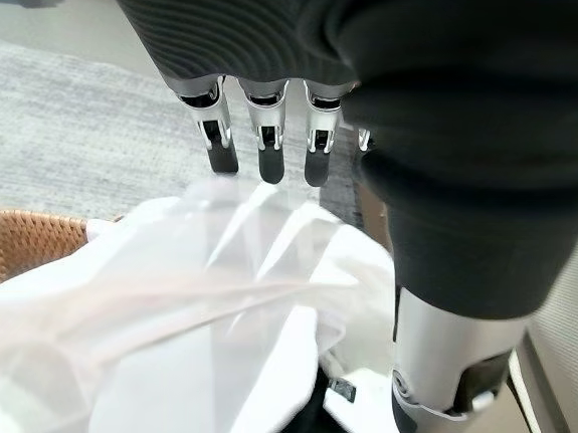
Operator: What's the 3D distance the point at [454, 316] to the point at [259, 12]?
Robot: 7.5 cm
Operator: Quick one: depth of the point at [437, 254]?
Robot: 6.3 cm
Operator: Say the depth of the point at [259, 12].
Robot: 6.4 cm
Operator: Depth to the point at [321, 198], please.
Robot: 74.0 cm
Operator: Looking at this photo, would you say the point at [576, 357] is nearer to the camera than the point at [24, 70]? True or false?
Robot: True
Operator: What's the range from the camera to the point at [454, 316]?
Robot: 6.9 cm
